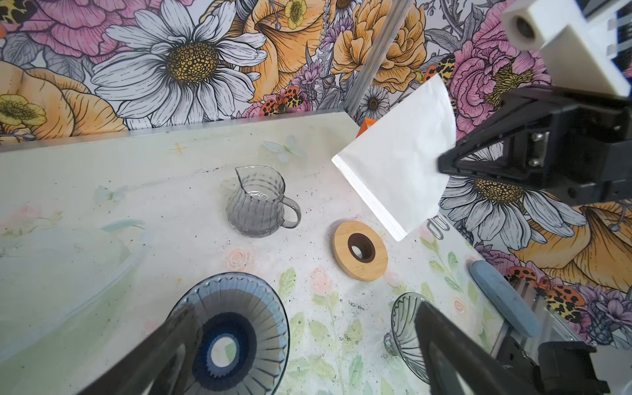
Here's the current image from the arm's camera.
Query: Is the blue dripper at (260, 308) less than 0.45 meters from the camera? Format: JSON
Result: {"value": true}
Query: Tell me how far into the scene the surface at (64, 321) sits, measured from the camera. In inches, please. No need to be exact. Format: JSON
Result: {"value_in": 11}
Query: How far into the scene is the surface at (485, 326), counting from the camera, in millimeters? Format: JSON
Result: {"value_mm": 470}
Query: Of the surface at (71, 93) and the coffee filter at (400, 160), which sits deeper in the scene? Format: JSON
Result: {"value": "surface at (71, 93)"}
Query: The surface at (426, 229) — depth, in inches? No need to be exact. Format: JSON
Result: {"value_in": 23}
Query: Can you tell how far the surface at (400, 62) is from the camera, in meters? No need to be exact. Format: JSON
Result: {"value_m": 0.71}
